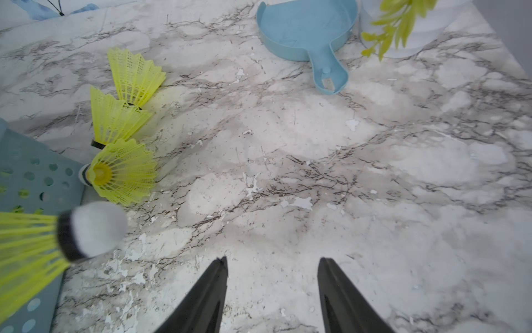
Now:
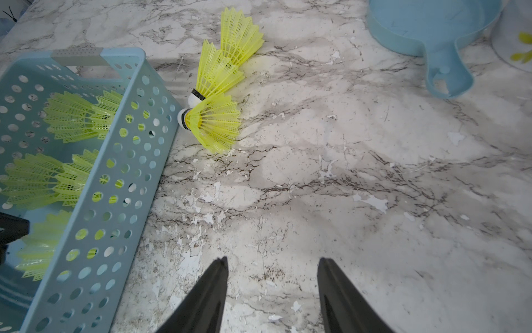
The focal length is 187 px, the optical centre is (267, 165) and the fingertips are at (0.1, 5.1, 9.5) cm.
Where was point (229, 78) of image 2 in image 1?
[132, 119]
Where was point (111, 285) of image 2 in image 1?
out of view
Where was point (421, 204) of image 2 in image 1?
[338, 191]
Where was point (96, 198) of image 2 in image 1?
out of view
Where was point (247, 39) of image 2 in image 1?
[144, 75]
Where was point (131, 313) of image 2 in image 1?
out of view
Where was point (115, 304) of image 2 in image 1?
out of view
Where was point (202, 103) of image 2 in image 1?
[102, 154]
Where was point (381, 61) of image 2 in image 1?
[281, 71]
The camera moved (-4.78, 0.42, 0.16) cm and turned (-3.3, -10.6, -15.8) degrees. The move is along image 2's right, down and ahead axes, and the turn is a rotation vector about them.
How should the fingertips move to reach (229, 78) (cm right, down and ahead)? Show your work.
Same point in image 1: (132, 119)
Lens distortion: small
With the camera's turn undone = (132, 119) rotated by (3.3, 10.6, 15.8) degrees = (193, 85)
Parallax in x = 193 - 229 = -36 px
Pixels from centre = 193 - 267 = -74 px
Depth = (focal length * move right - pixels from centre * move ahead) / parallax = (187 * (-4.78) - (-74) * 0.16) / (-36) = (-893.86 - (-11.84)) / (-36) = -882.02 / (-36) = 24.5 cm
Right of the camera ≈ -4.9 cm
Down from the camera ≈ -10.6 cm
From the fingertips = (right, down, depth) - fingertips = (-4.9, -10.6, 24.5) - (0.1, 5.1, 9.5) = (-5.0, -15.7, 15.0) cm
Would closing now pinch that exact spot? no
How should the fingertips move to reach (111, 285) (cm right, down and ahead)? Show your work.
Same point in image 1: out of view, so can't triangulate
Depth by eye ≈ 18.5 cm
Right of the camera ≈ -15.5 cm
Down from the camera ≈ 11.1 cm
From the fingertips = (right, down, depth) - fingertips = (-15.5, 11.1, 18.5) - (0.1, 5.1, 9.5) = (-15.6, 6.0, 9.0) cm
Would closing now pinch that exact spot? no
